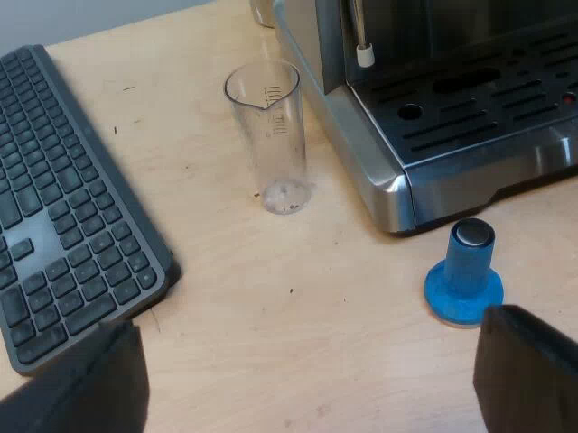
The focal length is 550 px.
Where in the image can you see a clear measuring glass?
(270, 135)

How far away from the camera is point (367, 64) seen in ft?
1.401

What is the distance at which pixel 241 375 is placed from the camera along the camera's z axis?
1.180 feet

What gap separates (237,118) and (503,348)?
11.86 inches

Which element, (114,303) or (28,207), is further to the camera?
(28,207)

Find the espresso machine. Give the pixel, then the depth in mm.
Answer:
[424,117], 416 mm

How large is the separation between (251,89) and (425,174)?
0.139 meters

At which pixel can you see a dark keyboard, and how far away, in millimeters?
[63, 207], 461 millimeters

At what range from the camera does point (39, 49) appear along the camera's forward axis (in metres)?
0.640

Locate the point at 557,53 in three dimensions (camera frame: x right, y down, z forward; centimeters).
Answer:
(21.1, -14.3, 44.7)

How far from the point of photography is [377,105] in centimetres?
43.2

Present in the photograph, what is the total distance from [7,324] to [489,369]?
38.2 cm

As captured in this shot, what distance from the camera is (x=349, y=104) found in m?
0.441

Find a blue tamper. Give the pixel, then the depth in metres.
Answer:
(464, 273), 0.333 metres

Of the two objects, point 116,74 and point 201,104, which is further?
point 116,74

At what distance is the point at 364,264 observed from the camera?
40.4cm

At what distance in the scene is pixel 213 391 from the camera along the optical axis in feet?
1.166

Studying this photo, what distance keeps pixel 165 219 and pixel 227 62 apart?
22.9 centimetres

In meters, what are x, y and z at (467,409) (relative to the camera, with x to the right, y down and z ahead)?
(0.101, 0.107, 0.328)

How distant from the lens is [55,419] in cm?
7.9

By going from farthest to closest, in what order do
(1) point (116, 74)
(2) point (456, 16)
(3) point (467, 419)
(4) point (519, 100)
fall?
(1) point (116, 74)
(2) point (456, 16)
(4) point (519, 100)
(3) point (467, 419)
